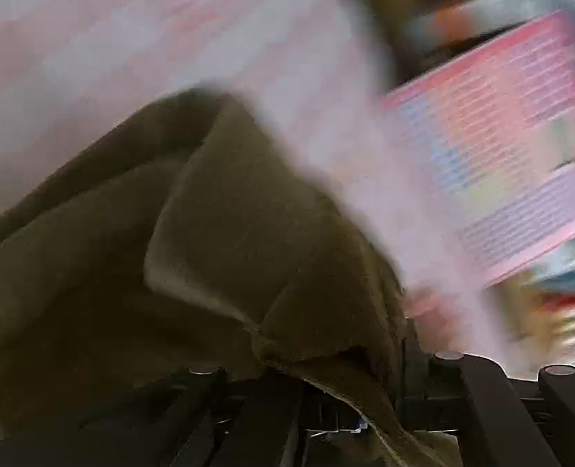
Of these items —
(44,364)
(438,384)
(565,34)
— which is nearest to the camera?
(438,384)

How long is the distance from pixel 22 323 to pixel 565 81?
51.3cm

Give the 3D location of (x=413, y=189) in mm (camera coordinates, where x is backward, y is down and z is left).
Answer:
(-397, -34, -99)

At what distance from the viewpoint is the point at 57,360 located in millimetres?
142

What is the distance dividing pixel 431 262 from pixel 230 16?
25.3 centimetres

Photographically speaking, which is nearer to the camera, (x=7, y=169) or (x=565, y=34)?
(x=7, y=169)

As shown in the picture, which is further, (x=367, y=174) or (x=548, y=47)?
(x=548, y=47)

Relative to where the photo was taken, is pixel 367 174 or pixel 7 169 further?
pixel 367 174

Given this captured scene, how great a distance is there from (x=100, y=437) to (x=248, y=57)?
0.227m

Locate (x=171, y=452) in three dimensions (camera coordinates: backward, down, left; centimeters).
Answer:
(-7.2, 3.3, 1.9)

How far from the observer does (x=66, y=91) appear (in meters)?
0.176

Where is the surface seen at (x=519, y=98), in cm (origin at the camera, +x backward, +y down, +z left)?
(-46.6, -13.7, -23.0)

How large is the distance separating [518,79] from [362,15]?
18.8cm

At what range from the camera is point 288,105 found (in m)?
0.285

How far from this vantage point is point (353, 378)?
9.9cm

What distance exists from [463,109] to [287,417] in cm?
45.6

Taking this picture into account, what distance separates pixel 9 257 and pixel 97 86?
0.083m

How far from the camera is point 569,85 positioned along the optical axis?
455mm

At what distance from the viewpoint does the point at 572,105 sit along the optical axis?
0.468 metres

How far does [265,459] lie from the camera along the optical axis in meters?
0.069

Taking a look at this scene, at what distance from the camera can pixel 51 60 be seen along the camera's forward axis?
0.171 meters

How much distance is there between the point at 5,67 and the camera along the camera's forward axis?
0.511 feet

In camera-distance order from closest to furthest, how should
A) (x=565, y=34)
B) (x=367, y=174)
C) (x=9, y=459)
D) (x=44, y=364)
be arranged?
1. (x=9, y=459)
2. (x=44, y=364)
3. (x=367, y=174)
4. (x=565, y=34)
